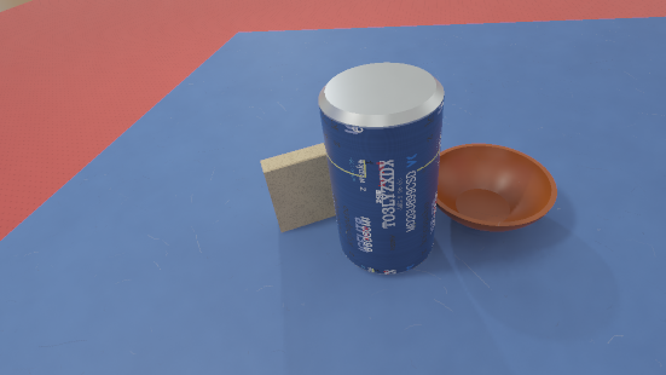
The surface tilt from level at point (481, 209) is 0°.
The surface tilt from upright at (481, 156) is 32°.
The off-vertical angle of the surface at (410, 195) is 0°.
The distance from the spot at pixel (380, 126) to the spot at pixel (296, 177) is 103 mm.
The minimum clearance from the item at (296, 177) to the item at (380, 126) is 10 mm.
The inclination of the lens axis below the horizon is 42°.
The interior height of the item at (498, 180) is 26 mm.
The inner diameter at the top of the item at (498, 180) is 81 mm.
